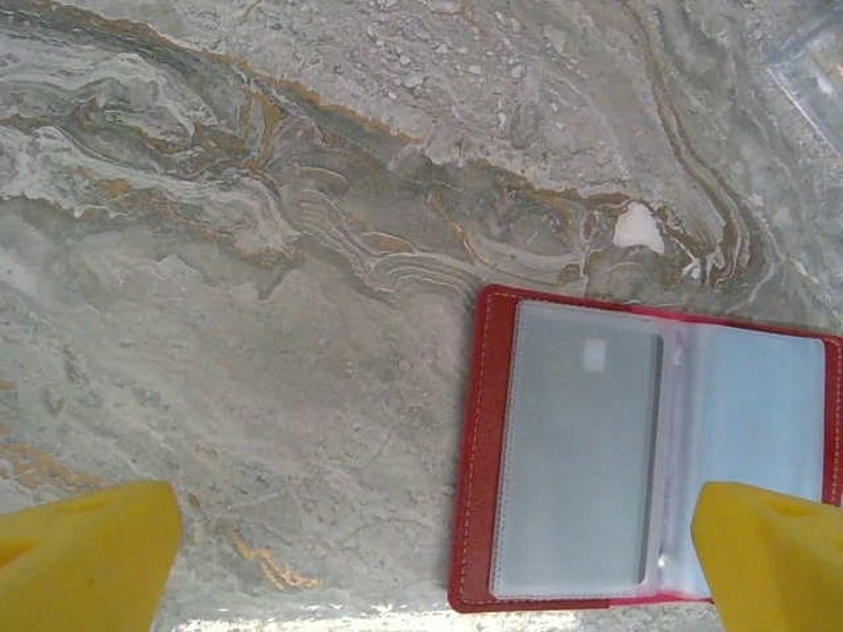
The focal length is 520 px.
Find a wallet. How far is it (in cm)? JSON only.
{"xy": [607, 408], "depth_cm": 18.0}
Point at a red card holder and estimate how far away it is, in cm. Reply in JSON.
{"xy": [495, 321], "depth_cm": 16.9}
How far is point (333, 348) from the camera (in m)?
0.162
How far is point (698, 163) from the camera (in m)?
0.199
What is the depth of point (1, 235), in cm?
14.1
